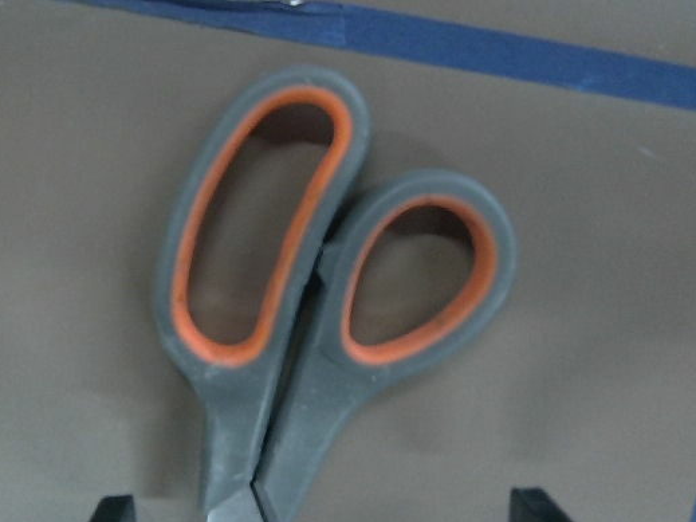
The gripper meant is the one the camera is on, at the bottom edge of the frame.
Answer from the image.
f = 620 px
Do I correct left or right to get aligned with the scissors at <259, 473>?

left

